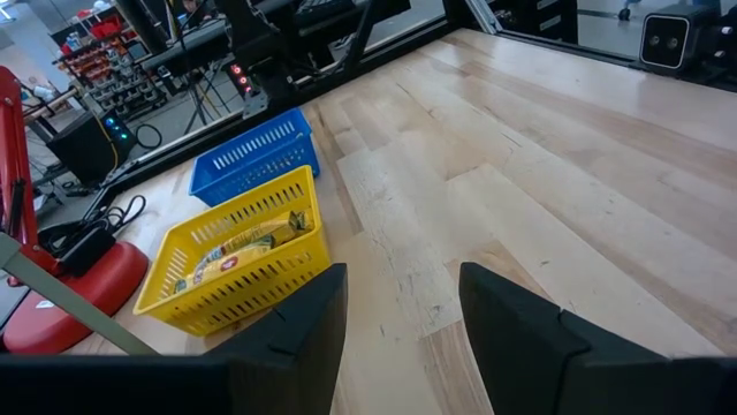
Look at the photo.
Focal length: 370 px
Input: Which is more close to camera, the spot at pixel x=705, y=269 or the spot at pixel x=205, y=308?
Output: the spot at pixel x=705, y=269
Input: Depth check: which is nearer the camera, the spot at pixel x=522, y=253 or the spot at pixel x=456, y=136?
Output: the spot at pixel x=522, y=253
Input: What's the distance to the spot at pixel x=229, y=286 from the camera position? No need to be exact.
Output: ~28 centimeters
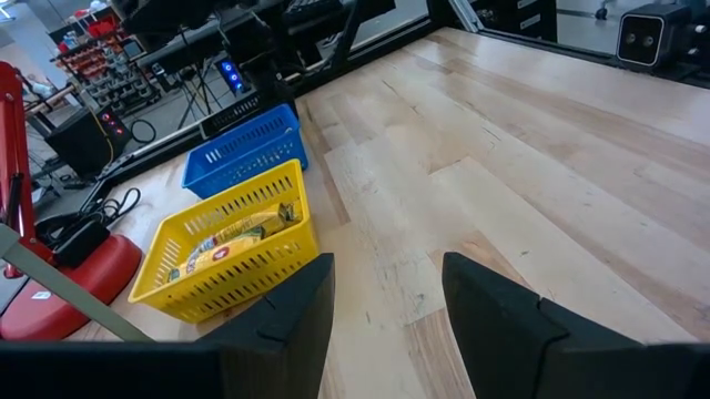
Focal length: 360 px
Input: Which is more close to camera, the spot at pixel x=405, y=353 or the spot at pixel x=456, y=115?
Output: the spot at pixel x=405, y=353
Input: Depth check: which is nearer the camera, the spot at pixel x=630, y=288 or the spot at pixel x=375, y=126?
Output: the spot at pixel x=630, y=288
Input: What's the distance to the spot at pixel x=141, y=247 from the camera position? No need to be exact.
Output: ~46 centimeters
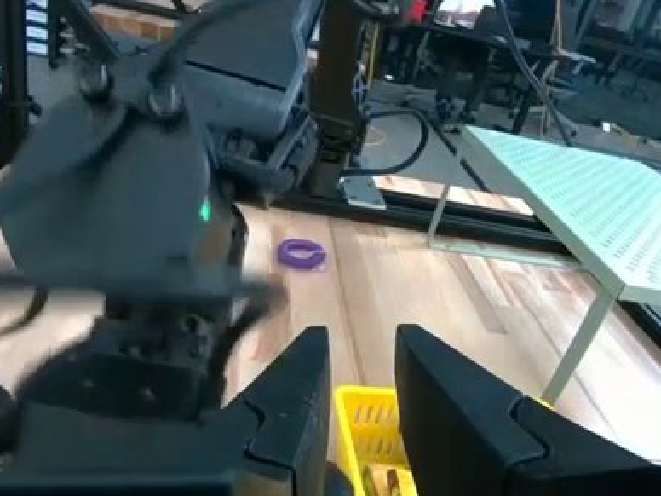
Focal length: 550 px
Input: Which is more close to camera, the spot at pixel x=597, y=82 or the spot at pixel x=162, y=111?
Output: the spot at pixel x=162, y=111
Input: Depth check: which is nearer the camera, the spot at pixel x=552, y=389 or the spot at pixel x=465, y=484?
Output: the spot at pixel x=465, y=484
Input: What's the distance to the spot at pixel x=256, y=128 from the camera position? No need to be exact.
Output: ~24 centimeters
